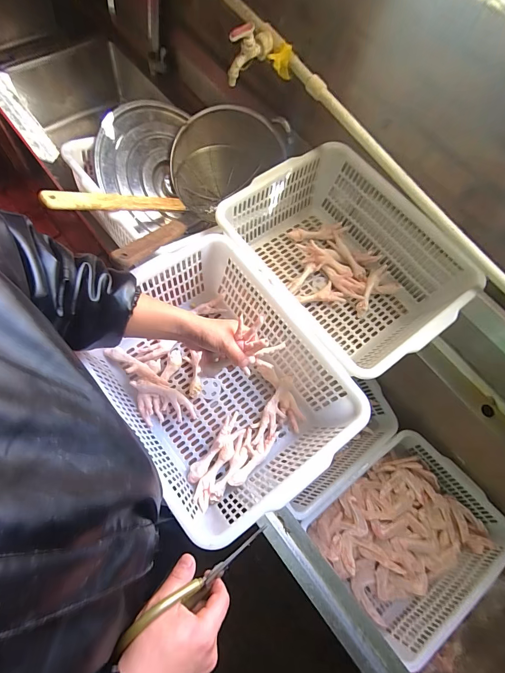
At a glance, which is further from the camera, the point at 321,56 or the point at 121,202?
the point at 321,56

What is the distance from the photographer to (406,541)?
0.92m

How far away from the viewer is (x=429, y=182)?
2.661 feet

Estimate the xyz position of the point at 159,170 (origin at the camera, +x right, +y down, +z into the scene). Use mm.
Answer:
(-265, -442, 901)

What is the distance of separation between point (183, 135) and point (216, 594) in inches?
41.20

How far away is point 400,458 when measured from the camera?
1026 millimetres

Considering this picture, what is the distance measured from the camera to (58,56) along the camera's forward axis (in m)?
1.22

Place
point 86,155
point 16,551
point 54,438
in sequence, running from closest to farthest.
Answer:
point 16,551, point 54,438, point 86,155

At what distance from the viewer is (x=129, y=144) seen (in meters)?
0.85

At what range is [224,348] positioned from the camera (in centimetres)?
52.9

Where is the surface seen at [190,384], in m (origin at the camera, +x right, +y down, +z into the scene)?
(-0.143, 0.114, 0.683)

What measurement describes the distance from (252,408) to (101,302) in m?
0.40

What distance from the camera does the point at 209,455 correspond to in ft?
2.08

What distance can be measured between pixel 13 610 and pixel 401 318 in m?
0.89

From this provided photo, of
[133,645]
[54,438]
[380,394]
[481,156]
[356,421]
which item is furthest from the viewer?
[380,394]

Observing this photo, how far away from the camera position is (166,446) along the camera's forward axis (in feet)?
2.05

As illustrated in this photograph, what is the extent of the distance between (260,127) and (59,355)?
0.92 m

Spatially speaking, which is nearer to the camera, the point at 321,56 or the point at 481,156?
the point at 481,156

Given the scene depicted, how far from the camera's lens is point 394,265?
88.8 centimetres

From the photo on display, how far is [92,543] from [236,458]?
1.463ft

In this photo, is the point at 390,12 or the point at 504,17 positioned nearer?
the point at 504,17

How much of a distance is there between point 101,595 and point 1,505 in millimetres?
135

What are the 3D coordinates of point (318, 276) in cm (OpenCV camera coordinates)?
(16.4, -14.6, 88.6)
